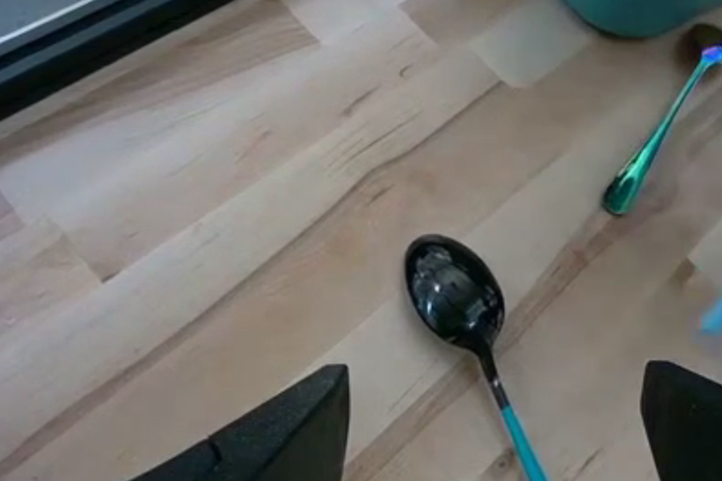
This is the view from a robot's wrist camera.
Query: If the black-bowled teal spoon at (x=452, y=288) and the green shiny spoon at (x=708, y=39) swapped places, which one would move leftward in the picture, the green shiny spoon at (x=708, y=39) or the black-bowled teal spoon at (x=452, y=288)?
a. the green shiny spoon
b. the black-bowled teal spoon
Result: a
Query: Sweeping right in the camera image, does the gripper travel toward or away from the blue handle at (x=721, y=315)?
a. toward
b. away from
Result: a
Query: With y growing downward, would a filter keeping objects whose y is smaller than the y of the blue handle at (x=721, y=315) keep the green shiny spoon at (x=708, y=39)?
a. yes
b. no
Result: a
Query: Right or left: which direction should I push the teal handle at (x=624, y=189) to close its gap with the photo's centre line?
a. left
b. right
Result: a
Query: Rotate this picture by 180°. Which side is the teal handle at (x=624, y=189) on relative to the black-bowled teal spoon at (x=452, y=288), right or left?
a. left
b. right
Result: a
